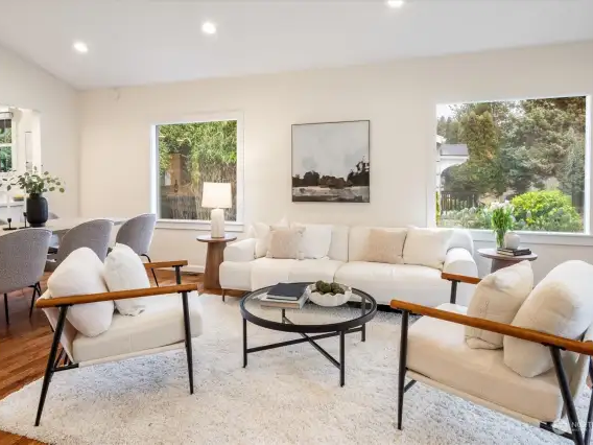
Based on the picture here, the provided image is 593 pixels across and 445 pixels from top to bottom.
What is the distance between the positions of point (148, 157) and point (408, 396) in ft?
15.8

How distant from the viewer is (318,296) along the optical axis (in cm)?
279

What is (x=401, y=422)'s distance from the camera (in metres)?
2.09

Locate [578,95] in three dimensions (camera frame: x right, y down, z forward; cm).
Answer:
(280, -126, 415)

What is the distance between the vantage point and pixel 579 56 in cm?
409

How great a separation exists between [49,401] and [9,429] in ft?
0.84

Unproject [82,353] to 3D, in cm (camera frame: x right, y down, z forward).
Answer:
(-111, 68, 217)

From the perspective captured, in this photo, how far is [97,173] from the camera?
6145 millimetres

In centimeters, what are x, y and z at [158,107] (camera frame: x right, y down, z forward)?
(-192, -160, 579)

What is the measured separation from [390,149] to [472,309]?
3.06 m

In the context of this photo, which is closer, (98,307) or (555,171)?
(98,307)

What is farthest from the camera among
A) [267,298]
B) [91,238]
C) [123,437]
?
[91,238]

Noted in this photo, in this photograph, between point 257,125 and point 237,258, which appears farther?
point 257,125

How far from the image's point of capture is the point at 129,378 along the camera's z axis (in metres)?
2.61

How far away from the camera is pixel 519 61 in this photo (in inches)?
168

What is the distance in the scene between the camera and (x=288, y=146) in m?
5.16

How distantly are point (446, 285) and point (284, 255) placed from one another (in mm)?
1617

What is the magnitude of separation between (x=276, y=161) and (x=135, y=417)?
3.59 m

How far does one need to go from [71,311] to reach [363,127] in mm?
3638

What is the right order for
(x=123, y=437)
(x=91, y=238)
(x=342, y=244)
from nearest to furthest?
(x=123, y=437) < (x=91, y=238) < (x=342, y=244)

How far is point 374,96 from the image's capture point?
15.7 feet

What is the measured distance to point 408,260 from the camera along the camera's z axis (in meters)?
4.12

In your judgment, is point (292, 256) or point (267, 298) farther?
point (292, 256)
